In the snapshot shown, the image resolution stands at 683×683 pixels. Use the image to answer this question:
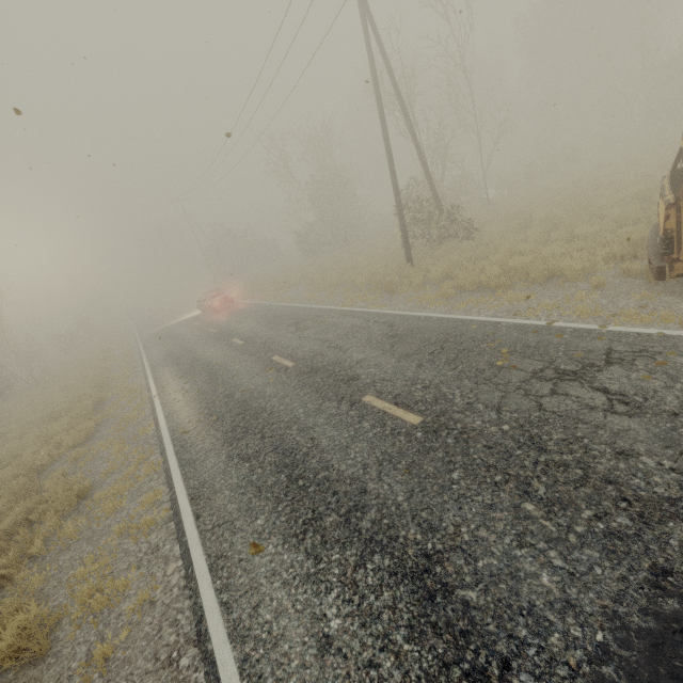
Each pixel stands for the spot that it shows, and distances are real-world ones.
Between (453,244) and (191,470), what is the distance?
13337 mm

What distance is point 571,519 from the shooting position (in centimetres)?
331

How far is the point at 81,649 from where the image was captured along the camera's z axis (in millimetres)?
4375

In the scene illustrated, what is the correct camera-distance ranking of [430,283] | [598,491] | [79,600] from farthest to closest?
[430,283], [79,600], [598,491]

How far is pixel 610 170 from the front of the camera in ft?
55.8

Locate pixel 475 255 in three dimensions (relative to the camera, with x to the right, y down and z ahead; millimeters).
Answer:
(5034, -3229, 12836)

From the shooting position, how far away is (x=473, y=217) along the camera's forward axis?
1992cm

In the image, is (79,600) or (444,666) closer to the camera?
(444,666)

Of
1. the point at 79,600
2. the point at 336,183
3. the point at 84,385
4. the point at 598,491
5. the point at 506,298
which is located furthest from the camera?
the point at 336,183

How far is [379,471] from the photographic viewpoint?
4820 mm

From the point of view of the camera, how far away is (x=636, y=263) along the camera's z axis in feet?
25.2

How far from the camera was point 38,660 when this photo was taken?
4.47 m

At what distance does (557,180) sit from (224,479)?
24.5 metres

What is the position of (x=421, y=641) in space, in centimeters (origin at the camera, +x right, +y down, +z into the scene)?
(68, 258, 293)

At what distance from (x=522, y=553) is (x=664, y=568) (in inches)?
40.1

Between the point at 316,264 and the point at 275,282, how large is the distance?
3.36m

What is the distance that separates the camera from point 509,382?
5.50 metres

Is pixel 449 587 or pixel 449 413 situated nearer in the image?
pixel 449 587

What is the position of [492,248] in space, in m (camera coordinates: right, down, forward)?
(5.66, -3.50, 12.79)

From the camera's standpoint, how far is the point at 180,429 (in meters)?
8.77

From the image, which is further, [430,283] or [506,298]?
[430,283]
